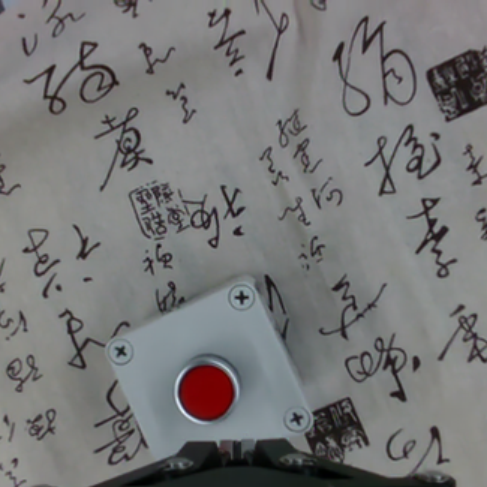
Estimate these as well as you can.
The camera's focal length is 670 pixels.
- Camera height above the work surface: 379 millimetres
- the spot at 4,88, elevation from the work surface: 34 millimetres
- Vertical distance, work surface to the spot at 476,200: 0 millimetres
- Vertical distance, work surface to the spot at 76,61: 34 millimetres
